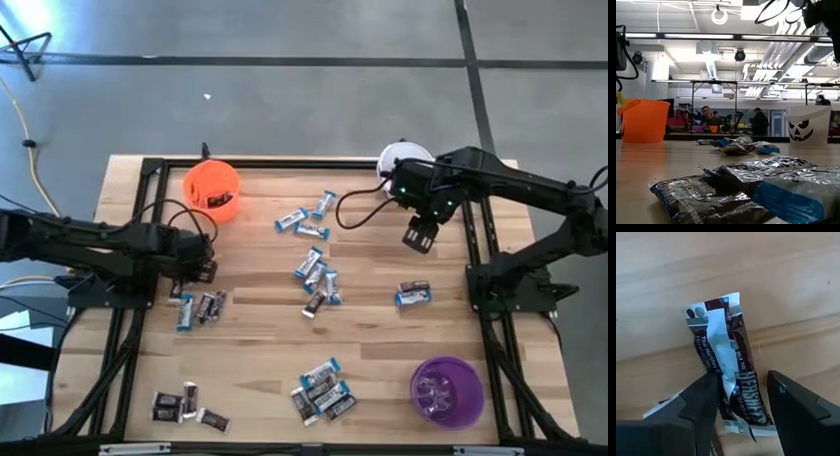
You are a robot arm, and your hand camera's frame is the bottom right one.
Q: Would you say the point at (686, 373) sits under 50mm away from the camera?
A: no
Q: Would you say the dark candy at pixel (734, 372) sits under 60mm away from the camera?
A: no
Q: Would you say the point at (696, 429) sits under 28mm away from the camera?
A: no
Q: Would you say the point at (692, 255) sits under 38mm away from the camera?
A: no
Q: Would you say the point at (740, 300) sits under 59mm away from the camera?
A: no
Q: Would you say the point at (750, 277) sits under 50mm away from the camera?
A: no
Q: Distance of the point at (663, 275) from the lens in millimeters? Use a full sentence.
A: The range from the camera to the point at (663, 275) is 86mm.
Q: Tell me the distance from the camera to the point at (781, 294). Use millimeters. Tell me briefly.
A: The camera is separated from the point at (781, 294) by 91mm.
